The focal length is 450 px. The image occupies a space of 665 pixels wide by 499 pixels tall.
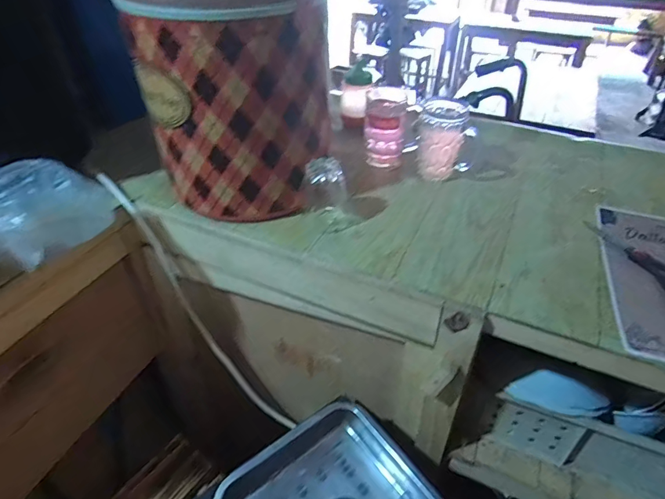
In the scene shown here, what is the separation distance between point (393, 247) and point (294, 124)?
221 mm

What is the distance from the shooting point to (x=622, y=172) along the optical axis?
0.809m

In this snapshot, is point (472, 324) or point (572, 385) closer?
point (472, 324)

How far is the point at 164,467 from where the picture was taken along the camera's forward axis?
82.1cm

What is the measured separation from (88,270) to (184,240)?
6.19 inches

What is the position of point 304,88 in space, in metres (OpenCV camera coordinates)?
(-0.037, -0.215, 0.598)

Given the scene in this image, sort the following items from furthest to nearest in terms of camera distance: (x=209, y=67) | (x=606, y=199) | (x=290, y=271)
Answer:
(x=606, y=199), (x=290, y=271), (x=209, y=67)

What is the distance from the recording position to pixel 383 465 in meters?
0.691

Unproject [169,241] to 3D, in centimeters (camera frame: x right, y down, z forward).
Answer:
(-26.8, -1.3, 74.1)

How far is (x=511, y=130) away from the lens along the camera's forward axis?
0.943 metres

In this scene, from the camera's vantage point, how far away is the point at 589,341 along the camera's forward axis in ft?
1.697

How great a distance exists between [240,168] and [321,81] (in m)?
0.172

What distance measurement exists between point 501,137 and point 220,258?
61.7cm

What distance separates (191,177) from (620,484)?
0.810 metres

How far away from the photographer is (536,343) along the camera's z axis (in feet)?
1.802

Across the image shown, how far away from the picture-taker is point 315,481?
68.8cm

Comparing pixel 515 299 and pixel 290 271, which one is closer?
pixel 515 299

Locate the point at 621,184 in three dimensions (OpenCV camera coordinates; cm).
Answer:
(51.2, -11.5, 78.6)

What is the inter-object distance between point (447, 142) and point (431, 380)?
1.218 feet

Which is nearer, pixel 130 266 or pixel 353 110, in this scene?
pixel 130 266

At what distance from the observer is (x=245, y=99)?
56.2 centimetres

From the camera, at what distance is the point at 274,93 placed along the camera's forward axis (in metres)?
0.572

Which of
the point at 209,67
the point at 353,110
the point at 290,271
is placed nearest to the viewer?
the point at 209,67
